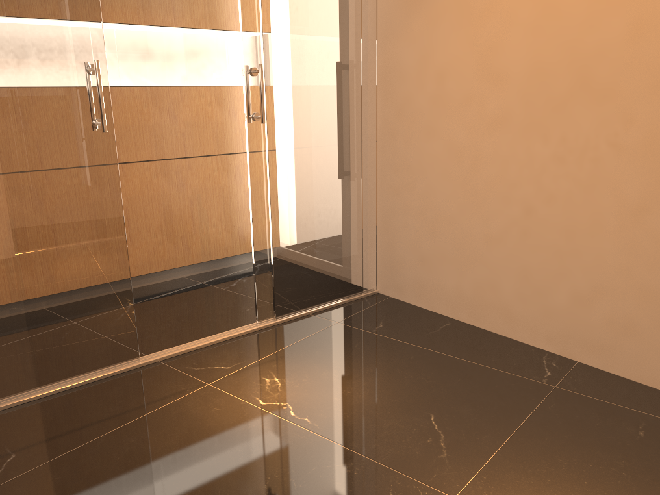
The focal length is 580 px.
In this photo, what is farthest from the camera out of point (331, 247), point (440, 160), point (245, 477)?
point (331, 247)

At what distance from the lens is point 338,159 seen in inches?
143

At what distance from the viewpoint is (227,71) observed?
4.40 meters

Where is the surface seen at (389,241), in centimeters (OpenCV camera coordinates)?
(40, -4, 392)

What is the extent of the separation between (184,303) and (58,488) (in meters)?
1.94

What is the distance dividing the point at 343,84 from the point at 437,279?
53.3 inches

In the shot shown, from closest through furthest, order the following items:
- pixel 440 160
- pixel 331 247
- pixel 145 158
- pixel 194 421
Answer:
pixel 194 421, pixel 440 160, pixel 331 247, pixel 145 158

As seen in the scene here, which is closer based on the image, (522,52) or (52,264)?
(52,264)

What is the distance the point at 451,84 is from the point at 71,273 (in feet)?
7.44

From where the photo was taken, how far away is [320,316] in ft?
12.0

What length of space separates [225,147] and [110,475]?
287cm

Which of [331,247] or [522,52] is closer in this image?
[522,52]

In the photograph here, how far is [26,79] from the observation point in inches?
97.6

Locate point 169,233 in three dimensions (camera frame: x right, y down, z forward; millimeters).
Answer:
(-1211, -105, 4337)

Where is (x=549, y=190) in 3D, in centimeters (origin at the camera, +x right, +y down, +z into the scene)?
(112, -29, 294)

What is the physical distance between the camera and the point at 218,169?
4.50 metres

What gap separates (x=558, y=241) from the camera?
2954 millimetres

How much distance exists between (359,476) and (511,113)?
6.52ft

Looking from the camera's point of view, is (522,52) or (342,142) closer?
(522,52)

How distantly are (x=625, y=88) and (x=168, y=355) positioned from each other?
2603 millimetres

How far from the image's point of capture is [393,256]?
3912 mm

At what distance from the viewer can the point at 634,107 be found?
2.56 metres

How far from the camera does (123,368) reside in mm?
2964
